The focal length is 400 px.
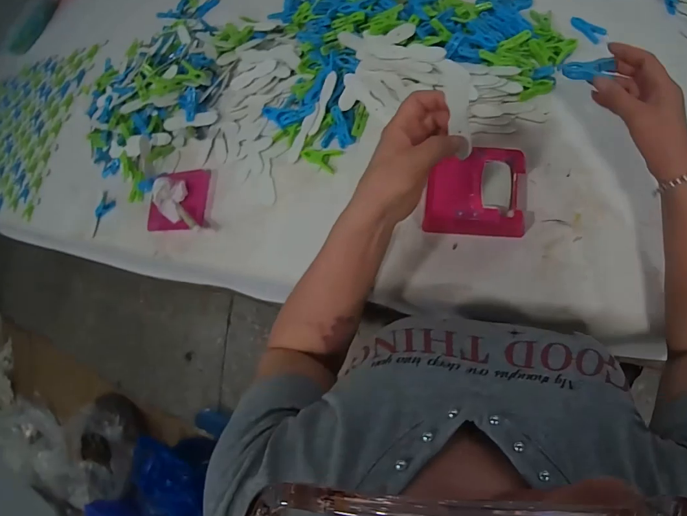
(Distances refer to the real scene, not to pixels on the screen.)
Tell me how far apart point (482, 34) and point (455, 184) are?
220 mm

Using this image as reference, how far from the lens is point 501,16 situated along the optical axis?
441 mm

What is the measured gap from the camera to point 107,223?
661 millimetres

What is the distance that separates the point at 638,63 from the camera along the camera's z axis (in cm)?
25.1

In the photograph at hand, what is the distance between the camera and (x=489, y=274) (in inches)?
16.53

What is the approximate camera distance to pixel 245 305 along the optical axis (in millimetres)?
1382

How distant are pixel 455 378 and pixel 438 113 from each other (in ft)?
0.771

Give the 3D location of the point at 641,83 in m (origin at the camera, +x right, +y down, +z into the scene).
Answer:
(0.257, -0.166, 0.260)

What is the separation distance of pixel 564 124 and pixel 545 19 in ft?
0.557

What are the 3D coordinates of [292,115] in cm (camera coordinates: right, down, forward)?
(-7.7, -19.3, 52.3)

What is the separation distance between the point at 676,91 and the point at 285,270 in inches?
19.96

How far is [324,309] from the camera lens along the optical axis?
38.6cm

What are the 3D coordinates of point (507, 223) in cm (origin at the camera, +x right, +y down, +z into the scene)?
(17.8, -3.9, 41.1)

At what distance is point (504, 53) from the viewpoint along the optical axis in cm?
43.7

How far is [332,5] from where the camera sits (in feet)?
1.643

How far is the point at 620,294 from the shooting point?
1.217ft

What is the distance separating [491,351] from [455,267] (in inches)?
6.40

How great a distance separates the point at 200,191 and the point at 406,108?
37.0 cm
